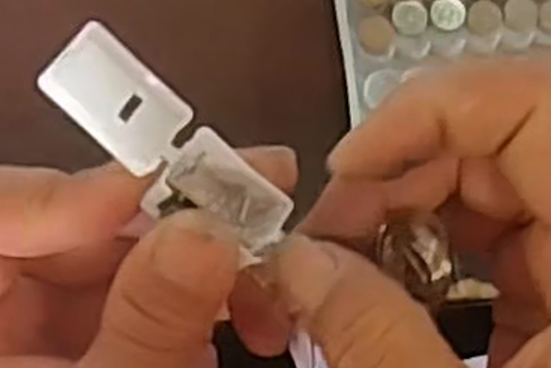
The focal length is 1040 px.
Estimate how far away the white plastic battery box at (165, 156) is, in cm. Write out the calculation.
Edges: (56, 55), (269, 252)
Physical span ≈ 5.8 cm
Span in the image = √((269 - 56)² + (252 - 55)²) = 290 px
Depth = focal length · physical span / span in the image = 1040 · 5.8 / 290 = 20.8 cm
